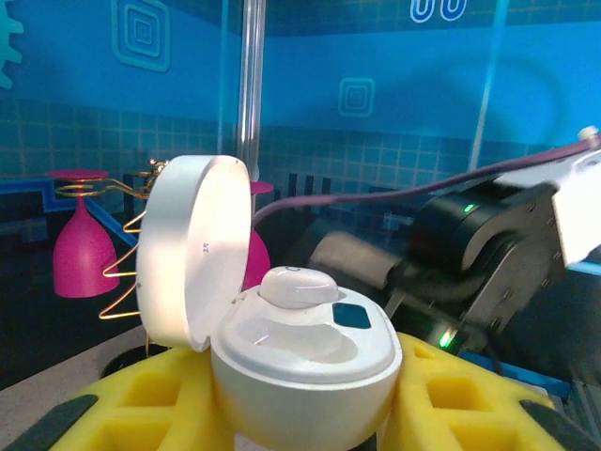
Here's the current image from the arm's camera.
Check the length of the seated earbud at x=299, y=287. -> 0.7 inches
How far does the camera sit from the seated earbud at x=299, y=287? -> 3.1 inches
